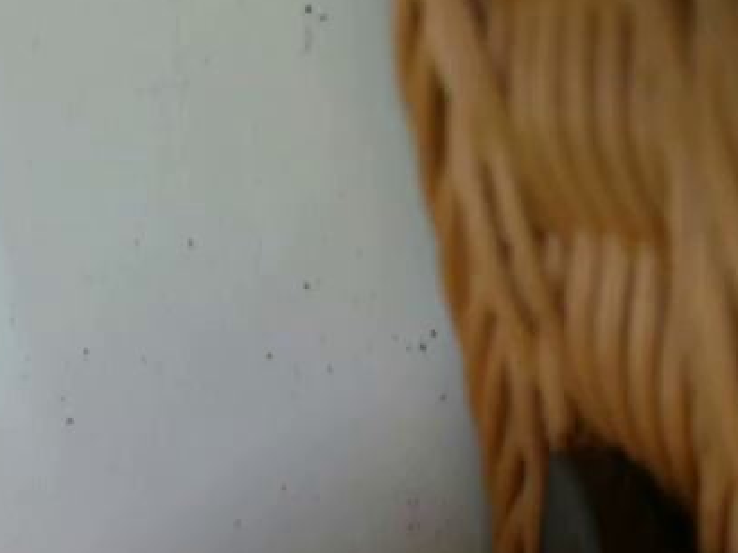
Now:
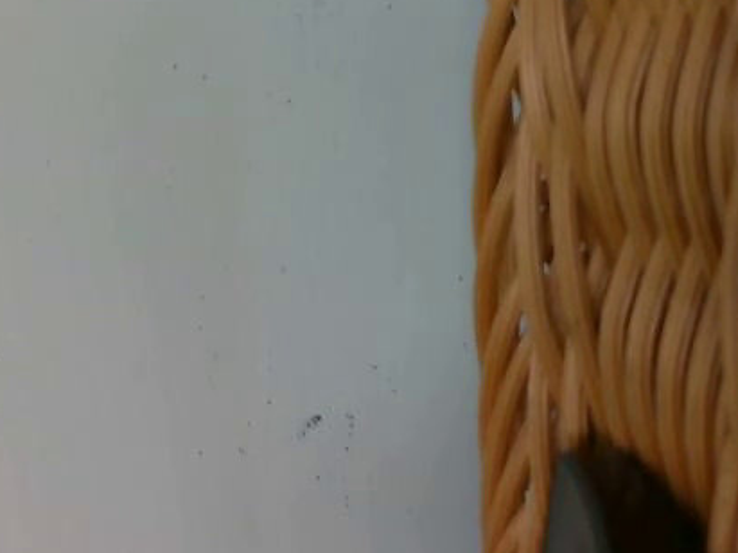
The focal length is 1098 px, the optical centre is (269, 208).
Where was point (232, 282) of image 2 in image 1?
out of view
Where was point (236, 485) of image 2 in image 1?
out of view
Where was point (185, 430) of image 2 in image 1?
out of view
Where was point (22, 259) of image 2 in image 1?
out of view
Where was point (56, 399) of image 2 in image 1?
out of view
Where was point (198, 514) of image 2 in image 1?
out of view
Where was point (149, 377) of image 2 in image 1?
out of view
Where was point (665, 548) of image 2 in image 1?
on the gripper
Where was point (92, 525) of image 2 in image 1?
out of view
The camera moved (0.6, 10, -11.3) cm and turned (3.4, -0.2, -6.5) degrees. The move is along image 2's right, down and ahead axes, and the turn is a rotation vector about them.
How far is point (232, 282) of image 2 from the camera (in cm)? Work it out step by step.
Match in image 1: out of view, so can't triangulate
Depth by eye ≈ 24.6 cm
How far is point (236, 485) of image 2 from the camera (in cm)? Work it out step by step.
Match in image 1: out of view, so can't triangulate
Depth by eye ≈ 24.7 cm
